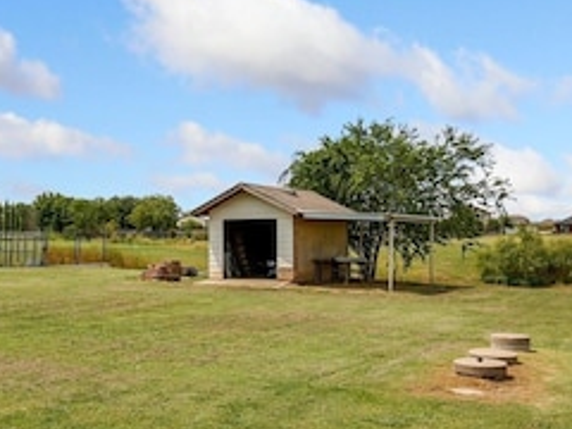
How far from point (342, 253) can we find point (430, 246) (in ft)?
9.24

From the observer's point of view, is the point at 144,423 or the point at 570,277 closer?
the point at 144,423

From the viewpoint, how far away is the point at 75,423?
6.47m

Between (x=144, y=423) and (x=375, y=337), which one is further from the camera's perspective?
(x=375, y=337)

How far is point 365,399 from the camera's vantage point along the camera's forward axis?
25.9 feet

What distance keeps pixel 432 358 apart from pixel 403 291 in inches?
491

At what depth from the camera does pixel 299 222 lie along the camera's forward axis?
24.0 metres

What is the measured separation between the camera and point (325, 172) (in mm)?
29402

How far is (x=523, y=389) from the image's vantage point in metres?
8.72

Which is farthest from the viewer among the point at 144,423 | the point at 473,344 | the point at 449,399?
the point at 473,344

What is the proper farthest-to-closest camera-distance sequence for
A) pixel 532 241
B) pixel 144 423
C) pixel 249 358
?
pixel 532 241 → pixel 249 358 → pixel 144 423

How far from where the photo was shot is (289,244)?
78.1ft

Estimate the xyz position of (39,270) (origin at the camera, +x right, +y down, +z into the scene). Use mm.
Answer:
(-9793, 2243, 30483)

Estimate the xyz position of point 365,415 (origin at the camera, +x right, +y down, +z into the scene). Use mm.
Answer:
(680, 1795, 7195)

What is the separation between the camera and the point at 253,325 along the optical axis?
13.7 m

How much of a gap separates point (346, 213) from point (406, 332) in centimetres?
1207

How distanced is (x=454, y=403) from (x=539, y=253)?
2225cm

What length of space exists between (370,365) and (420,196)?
18.3 meters

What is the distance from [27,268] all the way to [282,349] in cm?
2455

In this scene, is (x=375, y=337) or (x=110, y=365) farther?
(x=375, y=337)

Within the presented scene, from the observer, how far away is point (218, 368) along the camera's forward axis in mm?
9285

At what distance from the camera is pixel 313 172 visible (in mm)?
29531

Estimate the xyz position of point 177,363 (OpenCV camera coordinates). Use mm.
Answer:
(-1331, 1815, 9527)
